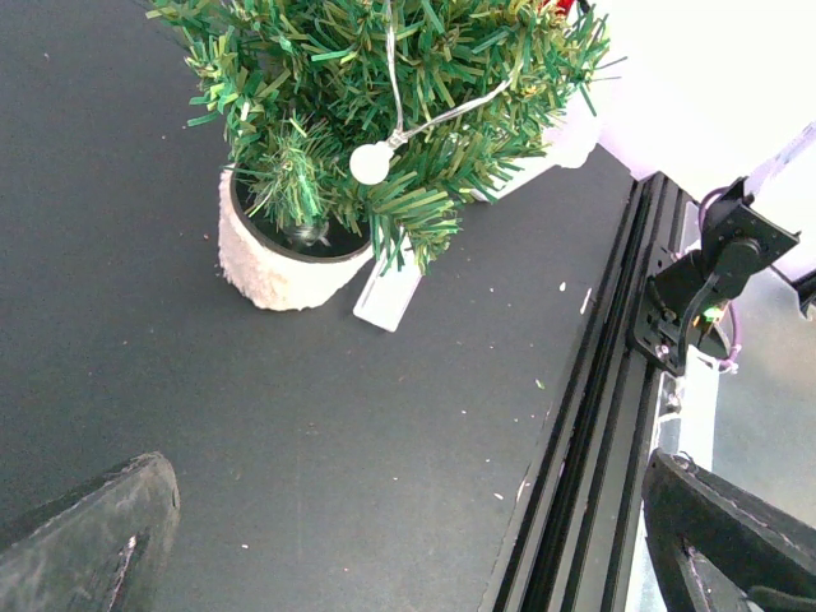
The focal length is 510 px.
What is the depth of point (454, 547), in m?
0.316
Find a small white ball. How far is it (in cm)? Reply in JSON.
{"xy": [371, 161], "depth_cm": 19.5}
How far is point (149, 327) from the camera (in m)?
0.299
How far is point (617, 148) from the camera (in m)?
0.797
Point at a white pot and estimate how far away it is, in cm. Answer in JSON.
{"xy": [274, 268], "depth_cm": 28.5}
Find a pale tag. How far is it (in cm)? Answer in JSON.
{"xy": [385, 297], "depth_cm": 39.2}
